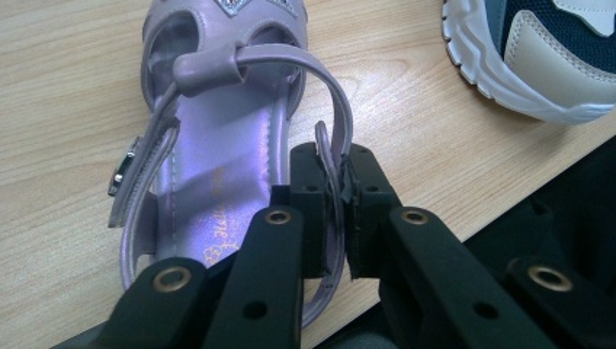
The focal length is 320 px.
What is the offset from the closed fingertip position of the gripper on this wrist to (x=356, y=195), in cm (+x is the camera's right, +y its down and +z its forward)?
(0.3, 0.4, -2.7)

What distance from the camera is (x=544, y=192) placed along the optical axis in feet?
0.596

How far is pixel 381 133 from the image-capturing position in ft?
0.543

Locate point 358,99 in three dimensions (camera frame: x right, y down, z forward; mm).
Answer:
(27, -40, 169)

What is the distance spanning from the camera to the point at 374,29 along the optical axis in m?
0.188

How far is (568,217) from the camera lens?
0.181 metres

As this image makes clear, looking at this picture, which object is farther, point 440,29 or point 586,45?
point 440,29

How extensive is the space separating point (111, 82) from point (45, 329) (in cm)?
10.1

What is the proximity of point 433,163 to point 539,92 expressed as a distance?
0.064 m

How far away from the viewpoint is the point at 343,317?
0.434 feet

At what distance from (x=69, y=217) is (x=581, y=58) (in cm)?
23.6

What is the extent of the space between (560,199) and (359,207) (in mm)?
167

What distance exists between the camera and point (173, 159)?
0.394ft

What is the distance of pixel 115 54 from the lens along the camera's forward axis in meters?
0.147

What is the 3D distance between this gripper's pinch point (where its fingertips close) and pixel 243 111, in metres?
0.050

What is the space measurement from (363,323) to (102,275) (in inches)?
4.32

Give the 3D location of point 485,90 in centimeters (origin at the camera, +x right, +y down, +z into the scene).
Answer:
(10.1, -4.8, 17.8)

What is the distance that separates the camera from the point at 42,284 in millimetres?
112

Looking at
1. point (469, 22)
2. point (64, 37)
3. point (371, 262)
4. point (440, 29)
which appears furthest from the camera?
point (440, 29)

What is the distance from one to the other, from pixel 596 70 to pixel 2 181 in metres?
0.260

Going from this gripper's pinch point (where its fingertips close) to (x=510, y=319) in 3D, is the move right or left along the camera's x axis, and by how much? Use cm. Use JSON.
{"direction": "right", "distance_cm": 2.1}

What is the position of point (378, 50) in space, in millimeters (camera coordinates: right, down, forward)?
(41, -73, 184)

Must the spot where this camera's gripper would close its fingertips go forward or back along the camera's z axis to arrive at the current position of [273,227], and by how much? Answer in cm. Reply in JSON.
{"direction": "back", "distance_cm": 3.8}

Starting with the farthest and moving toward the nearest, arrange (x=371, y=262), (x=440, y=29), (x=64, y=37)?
(x=440, y=29), (x=64, y=37), (x=371, y=262)

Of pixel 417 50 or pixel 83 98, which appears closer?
pixel 83 98

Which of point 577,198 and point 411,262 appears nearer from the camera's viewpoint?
point 411,262

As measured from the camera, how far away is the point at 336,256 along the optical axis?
95 mm
